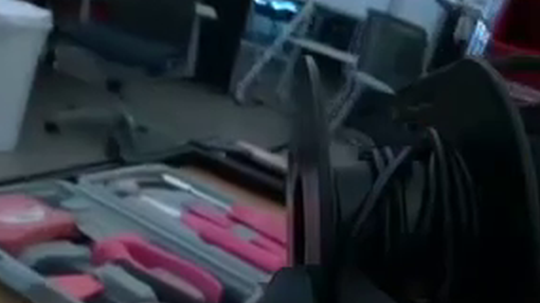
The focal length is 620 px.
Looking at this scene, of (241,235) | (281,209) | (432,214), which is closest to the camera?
(432,214)

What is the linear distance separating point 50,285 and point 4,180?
0.529 ft

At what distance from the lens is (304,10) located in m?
4.686

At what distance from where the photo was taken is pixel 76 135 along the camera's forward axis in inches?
119.49

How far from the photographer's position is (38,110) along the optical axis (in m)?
3.194

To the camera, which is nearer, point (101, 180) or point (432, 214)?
point (432, 214)

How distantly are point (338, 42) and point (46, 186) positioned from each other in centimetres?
428.4

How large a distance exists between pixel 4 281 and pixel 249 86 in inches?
177.06

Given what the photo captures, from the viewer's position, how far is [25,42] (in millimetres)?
2488

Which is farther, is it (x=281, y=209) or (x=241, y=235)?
(x=281, y=209)

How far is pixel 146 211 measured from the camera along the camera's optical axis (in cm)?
48.8

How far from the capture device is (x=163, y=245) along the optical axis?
44.5 cm

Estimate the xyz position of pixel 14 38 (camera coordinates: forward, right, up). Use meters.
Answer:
(2.456, -1.014, 0.444)

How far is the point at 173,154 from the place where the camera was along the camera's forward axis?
26.35 inches

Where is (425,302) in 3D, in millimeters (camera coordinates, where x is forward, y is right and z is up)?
(124, 32, -31)

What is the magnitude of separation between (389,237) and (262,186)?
0.560 metres

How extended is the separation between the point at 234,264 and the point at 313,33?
4374 mm

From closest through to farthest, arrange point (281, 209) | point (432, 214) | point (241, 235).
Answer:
point (432, 214), point (241, 235), point (281, 209)

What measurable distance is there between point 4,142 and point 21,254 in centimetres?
245.0

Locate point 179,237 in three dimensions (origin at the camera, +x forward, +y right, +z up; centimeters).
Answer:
(45.5, -6.8, -6.5)

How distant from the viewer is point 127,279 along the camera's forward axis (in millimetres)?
383

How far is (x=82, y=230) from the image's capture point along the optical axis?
0.432 metres
